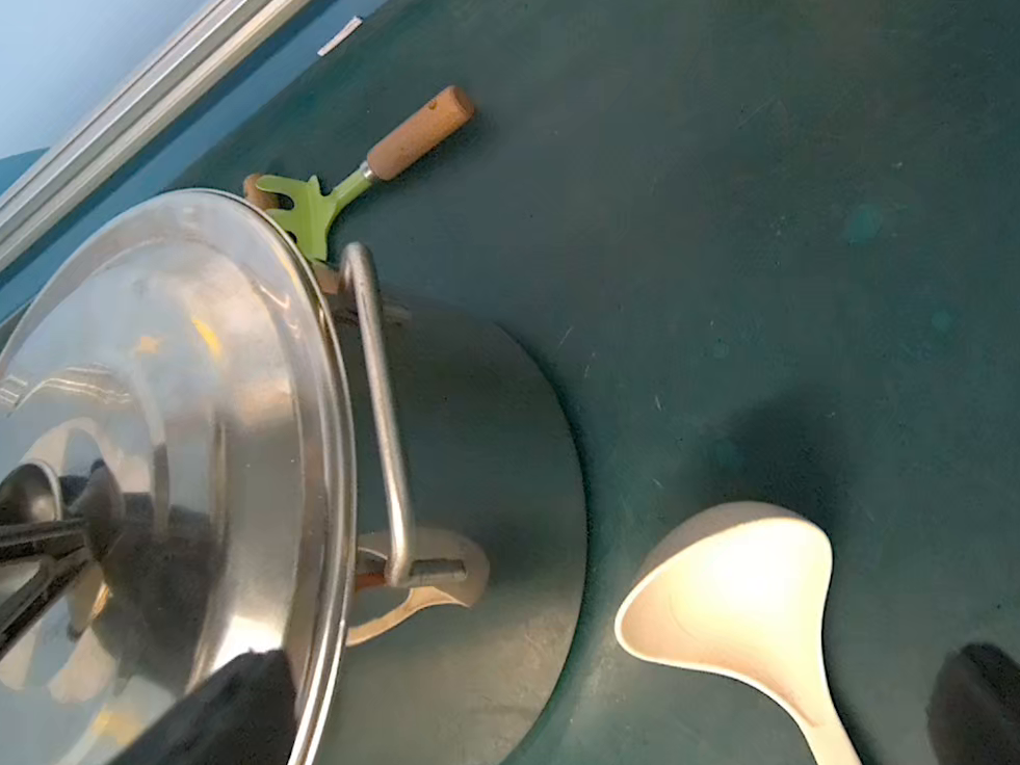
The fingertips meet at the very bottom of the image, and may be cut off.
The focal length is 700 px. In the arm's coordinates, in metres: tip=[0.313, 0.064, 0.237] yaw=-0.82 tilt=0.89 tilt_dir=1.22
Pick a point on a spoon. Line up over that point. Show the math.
Spoon: at (727, 599)
Where the gripper would land: (870, 606)
Gap right in the picture ≈ -0.047 m
Gap up in the picture ≈ 0.003 m
Picture right, in the arm's axes = (cos(yaw), sin(yaw)) = (cos(-0.82), sin(-0.82)) = (0.682, -0.731)
Picture up, in the arm's axes = (-sin(yaw), cos(yaw)) = (0.731, 0.682)
Move = gap right × picture right + gap up × picture up = -0.047 × (0.682, -0.731) + 0.003 × (0.731, 0.682) = (-0.030, 0.036) m
Goal = tip + move = (0.313, 0.064) + (-0.030, 0.036) = (0.283, 0.100) m
Length of the move = √((-0.030)² + 0.036²) = 0.047 m
Already lined up (within 0.02 m)? 0.047 ≥ 0.02, so no
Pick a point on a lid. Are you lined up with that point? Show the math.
Lid: at (165, 377)
Where the gripper would land: (870, 606)
Gap right in the picture ≈ -0.203 m
Gap up in the picture ≈ 0.074 m
Picture right, in the arm's axes = (cos(yaw), sin(yaw)) = (cos(-0.82), sin(-0.82)) = (0.682, -0.731)
Picture up, in the arm's axes = (-sin(yaw), cos(yaw)) = (0.731, 0.682)
Move = gap right × picture right + gap up × picture up = -0.203 × (0.682, -0.731) + 0.074 × (0.731, 0.682) = (-0.084, 0.199) m
Goal = tip + move = (0.313, 0.064) + (-0.084, 0.199) = (0.229, 0.263) m
Length of the move = √((-0.084)² + 0.199²) = 0.216 m
Lined up (within 0.02 m)? 0.216 ≥ 0.02, so no
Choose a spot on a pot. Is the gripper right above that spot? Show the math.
Pot: at (332, 464)
Where the gripper would land: (870, 606)
Gap right in the picture ≈ -0.132 m
Gap up in the picture ≈ 0.044 m
Picture right, in the arm's axes = (cos(yaw), sin(yaw)) = (cos(-0.82), sin(-0.82)) = (0.682, -0.731)
Picture up, in the arm's axes = (-sin(yaw), cos(yaw)) = (0.731, 0.682)
Move = gap right × picture right + gap up × picture up = -0.132 × (0.682, -0.731) + 0.044 × (0.731, 0.682) = (-0.058, 0.127) m
Goal = tip + move = (0.313, 0.064) + (-0.058, 0.127) = (0.255, 0.191) m
Length of the move = √((-0.058)² + 0.127²) = 0.140 m
Lined up (within 0.02 m)? 0.140 ≥ 0.02, so no
